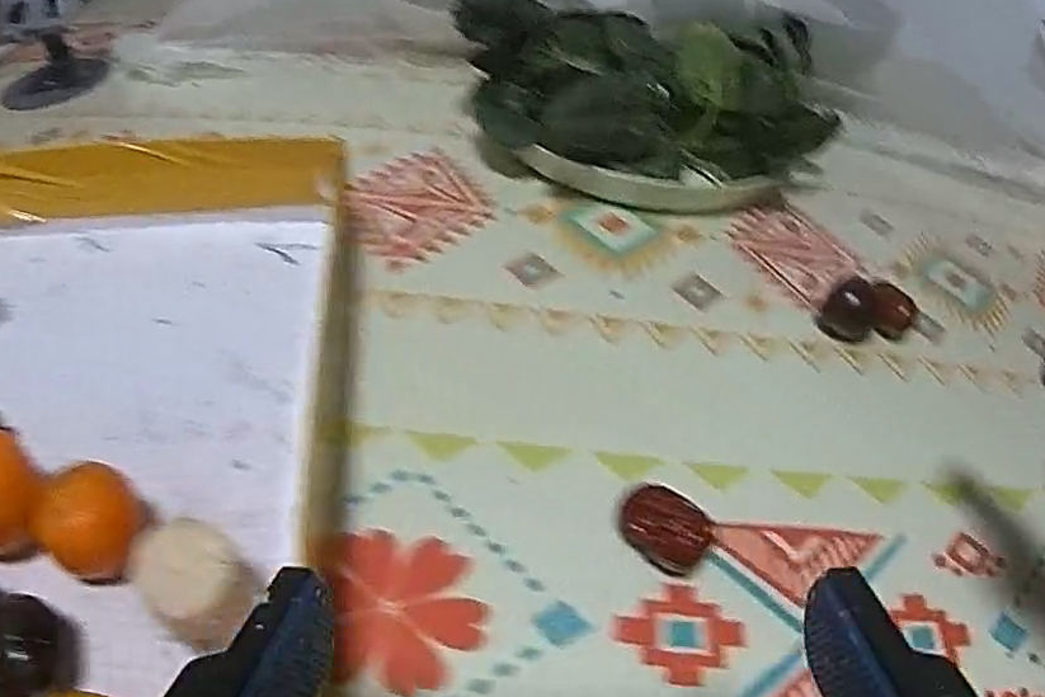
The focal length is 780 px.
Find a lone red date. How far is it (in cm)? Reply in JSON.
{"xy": [664, 530], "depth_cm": 22.2}
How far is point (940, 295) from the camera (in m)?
0.365
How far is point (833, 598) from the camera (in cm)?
10.4
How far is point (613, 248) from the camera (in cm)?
35.0
